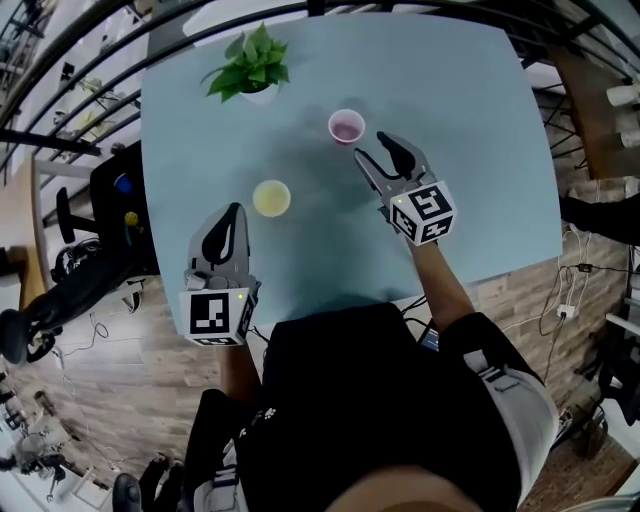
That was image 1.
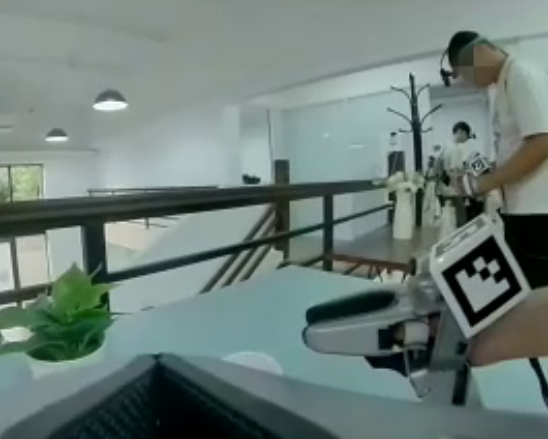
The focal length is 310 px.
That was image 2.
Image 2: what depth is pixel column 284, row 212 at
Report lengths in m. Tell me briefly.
4.17 metres from the camera.
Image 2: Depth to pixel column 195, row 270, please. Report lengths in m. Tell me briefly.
Somewhere near 2.96 metres.
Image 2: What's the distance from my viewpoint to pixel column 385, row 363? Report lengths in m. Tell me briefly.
That's 0.31 metres.
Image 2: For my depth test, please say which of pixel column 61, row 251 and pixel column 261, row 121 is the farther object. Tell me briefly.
It's pixel column 61, row 251.
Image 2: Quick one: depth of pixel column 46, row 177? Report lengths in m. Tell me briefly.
4.74 metres, roughly.
